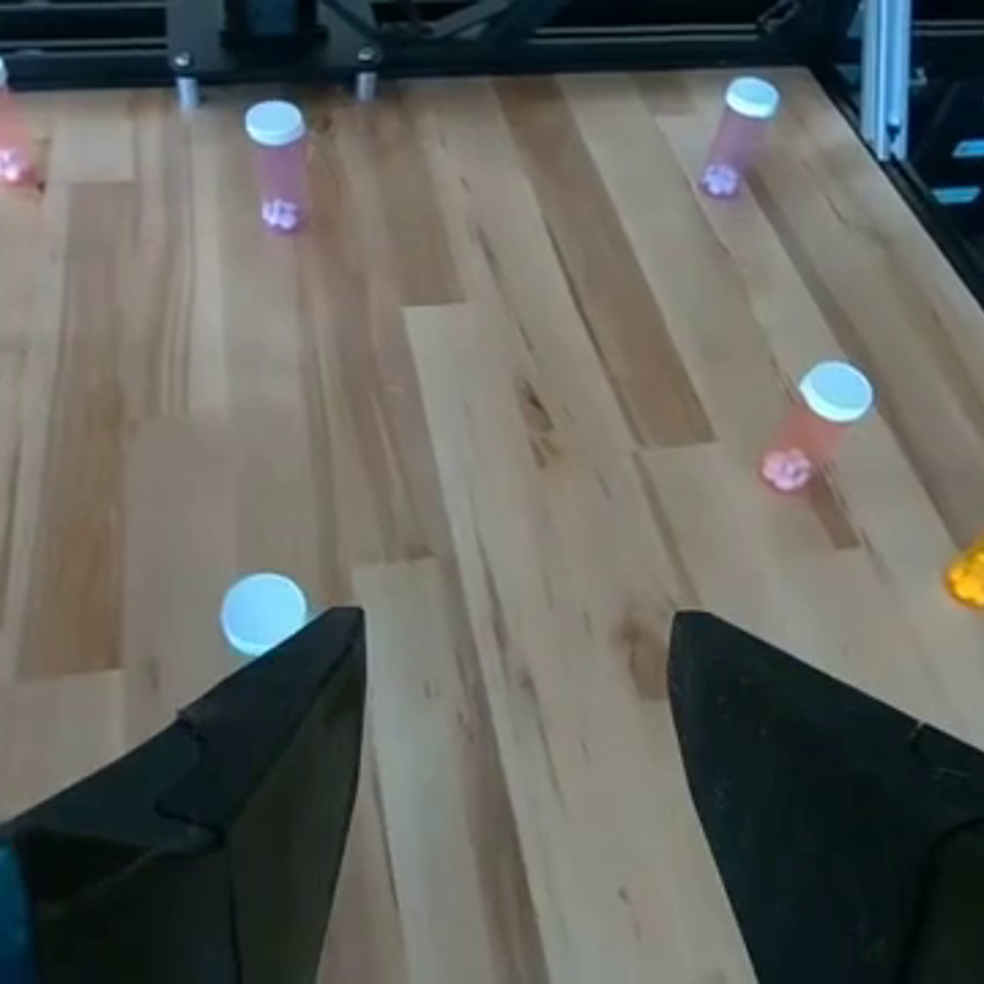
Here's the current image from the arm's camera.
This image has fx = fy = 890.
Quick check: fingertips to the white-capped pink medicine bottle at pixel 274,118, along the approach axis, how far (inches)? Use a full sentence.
Along the tool axis, the white-capped pink medicine bottle at pixel 274,118 sits beyond the tool tip by 14.4 inches.
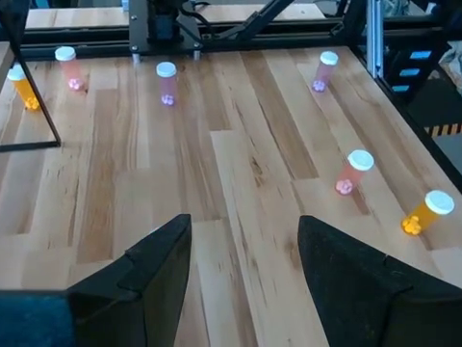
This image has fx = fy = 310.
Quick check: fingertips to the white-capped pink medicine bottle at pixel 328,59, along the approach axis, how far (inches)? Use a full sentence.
Along the tool axis, the white-capped pink medicine bottle at pixel 328,59 sits beyond the tool tip by 16.5 inches.
